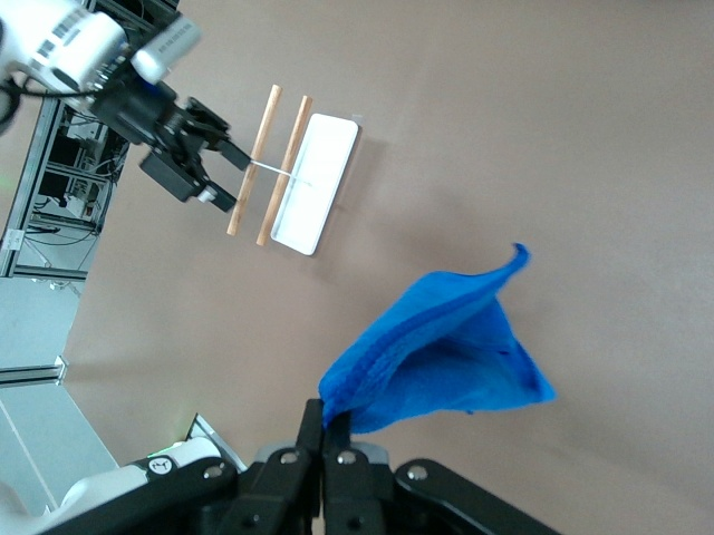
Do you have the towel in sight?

yes

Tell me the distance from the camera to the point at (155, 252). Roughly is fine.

102 cm, roughly.

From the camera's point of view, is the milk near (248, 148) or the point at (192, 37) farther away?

I can't tell, because I don't see any milk.

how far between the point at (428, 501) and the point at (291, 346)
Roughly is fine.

68 cm

